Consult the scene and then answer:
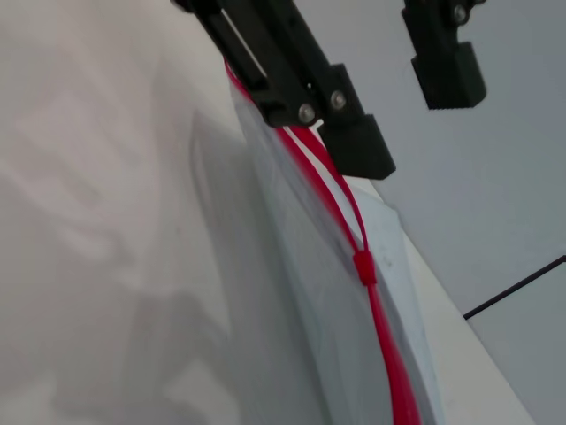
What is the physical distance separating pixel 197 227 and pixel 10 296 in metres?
0.107

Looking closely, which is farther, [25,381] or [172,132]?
[172,132]

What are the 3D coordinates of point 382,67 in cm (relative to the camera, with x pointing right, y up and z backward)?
(7.8, 12.1, -44.6)

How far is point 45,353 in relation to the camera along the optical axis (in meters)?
0.222

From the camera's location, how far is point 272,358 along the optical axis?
0.288 meters

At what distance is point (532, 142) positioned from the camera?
1.233 ft

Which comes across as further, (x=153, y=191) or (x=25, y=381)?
(x=153, y=191)

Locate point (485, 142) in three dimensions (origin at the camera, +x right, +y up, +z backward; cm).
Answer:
(14.5, 5.2, -39.7)

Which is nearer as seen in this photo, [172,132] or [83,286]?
[83,286]

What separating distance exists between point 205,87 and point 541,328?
299 mm

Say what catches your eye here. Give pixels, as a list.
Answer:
- zipper (385, 355)
- small red slider (363, 266)

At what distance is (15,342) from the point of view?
218 millimetres

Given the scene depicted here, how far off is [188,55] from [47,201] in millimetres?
187

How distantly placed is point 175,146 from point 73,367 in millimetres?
155

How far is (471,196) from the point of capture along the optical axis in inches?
16.11

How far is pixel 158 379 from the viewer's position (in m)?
0.244

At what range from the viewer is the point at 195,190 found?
0.324 meters

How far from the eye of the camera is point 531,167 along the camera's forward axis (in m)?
0.378
